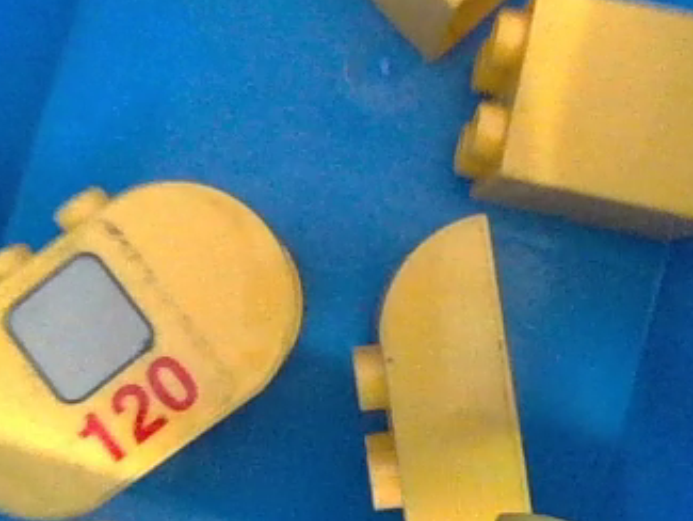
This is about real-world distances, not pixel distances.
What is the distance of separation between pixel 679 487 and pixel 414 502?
0.141ft

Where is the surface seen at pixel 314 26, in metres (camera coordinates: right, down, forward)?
(-0.006, -0.046, 0.164)

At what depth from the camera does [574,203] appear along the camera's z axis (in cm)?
14.3

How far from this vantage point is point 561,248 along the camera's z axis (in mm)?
163

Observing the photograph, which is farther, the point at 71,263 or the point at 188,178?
the point at 188,178

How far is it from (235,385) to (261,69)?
0.219ft

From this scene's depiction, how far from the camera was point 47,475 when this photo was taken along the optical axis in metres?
0.13

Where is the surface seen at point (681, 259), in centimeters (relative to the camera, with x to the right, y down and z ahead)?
(6.2, 0.0, 15.7)

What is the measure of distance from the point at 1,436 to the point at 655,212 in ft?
0.36

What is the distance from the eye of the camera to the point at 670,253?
16.2 centimetres

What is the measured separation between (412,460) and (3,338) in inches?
2.62

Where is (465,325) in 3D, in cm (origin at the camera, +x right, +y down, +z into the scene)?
(1.8, 1.0, 13.0)

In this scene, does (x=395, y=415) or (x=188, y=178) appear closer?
(x=395, y=415)

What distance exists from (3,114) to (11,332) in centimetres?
4.3

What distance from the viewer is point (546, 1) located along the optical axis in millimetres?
133

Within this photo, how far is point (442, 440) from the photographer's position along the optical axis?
0.13m

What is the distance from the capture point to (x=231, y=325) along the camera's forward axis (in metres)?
0.13

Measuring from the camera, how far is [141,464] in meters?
0.13

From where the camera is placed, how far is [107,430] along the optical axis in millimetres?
128

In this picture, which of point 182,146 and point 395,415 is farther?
point 182,146

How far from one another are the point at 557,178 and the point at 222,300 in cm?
5.6
